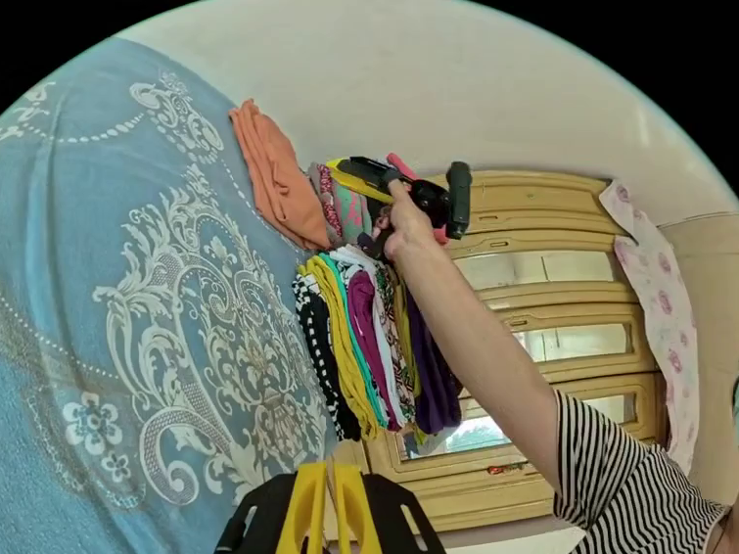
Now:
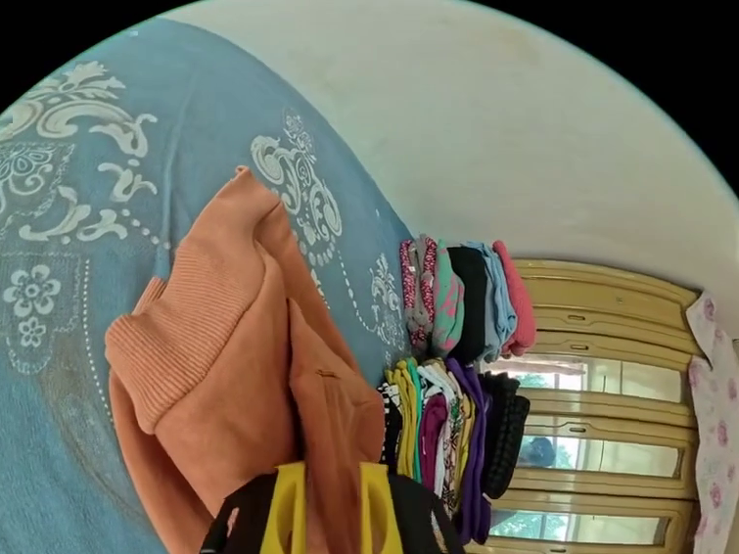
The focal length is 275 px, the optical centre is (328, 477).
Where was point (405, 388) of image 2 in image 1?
[322, 275]
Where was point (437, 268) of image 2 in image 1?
[334, 189]
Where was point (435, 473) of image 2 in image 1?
[379, 352]
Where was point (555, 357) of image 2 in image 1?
[477, 257]
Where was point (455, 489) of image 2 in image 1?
[408, 366]
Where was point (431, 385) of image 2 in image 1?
[349, 265]
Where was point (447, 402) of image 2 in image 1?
[371, 276]
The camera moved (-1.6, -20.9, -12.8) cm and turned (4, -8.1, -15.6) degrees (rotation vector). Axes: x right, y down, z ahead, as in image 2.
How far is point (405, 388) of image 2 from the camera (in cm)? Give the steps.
Same point in image 1: (322, 275)
Lens distortion: too large to triangulate
Depth ≈ 77.6 cm
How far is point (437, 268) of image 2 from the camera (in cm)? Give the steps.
Same point in image 1: (334, 189)
Lens distortion: too large to triangulate
Depth ≈ 97.6 cm
